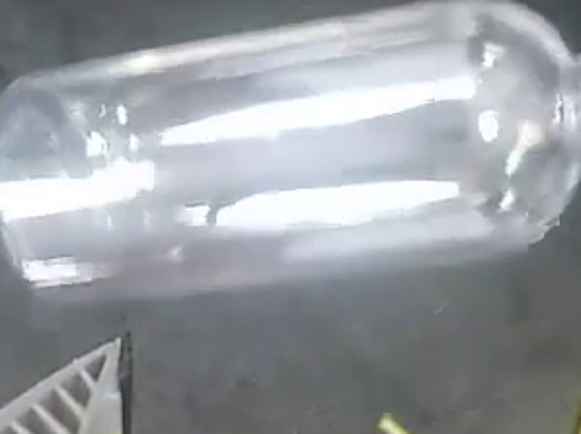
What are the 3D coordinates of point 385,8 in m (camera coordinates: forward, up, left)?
(0.174, 0.040, -0.018)

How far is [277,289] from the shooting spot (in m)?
0.198

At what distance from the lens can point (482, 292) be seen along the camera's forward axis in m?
0.188

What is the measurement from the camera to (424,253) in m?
0.187

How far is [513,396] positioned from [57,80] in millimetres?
120

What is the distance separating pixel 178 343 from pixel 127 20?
0.076 meters

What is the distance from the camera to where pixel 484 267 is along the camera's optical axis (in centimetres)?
18.6

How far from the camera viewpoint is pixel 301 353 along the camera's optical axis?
20.3 cm

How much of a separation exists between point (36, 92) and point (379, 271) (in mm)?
85

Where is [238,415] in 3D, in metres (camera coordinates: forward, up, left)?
(0.212, -0.048, 0.012)

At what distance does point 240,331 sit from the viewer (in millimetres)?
204

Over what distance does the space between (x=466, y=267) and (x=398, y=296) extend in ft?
0.052

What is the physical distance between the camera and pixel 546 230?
7.12 inches

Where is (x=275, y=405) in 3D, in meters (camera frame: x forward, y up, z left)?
(0.209, -0.045, 0.003)

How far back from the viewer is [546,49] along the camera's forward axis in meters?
0.167

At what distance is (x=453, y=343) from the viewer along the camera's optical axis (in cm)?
19.4
